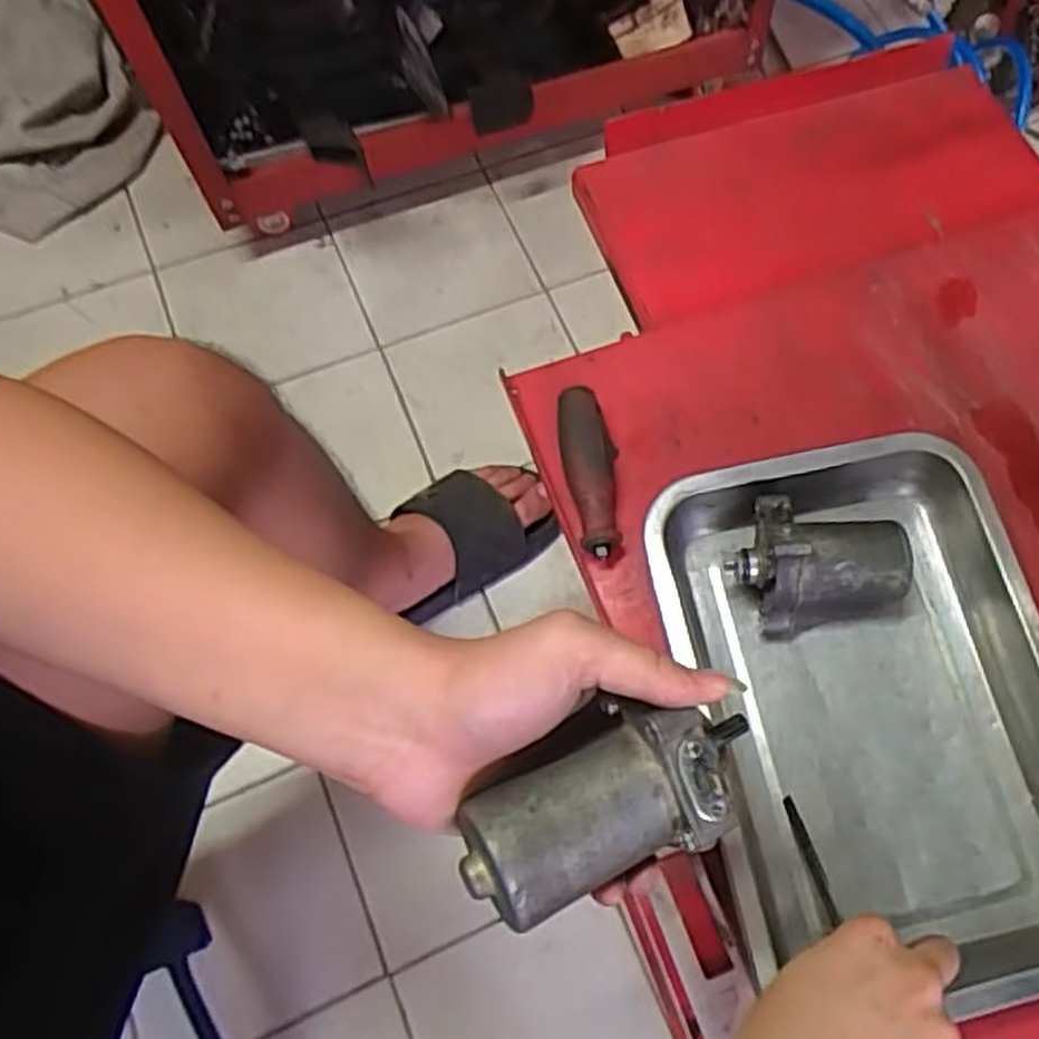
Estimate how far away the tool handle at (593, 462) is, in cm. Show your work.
Edges: (574, 386), (608, 559)
Real size: about 11.3 cm
Size in the image = sqrt((608 - 574)^2 + (559 - 386)^2) = 176 px
Focal length: about 890 px
Distance from the camera = focal length * real size / size in the image = 890 * 11.3 / 176 = 57.1 cm
